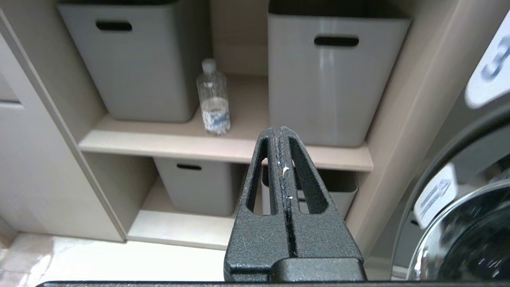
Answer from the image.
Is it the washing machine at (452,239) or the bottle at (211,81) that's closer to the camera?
The washing machine.

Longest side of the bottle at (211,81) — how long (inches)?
7.5 in.

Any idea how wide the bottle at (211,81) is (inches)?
2.6 in.

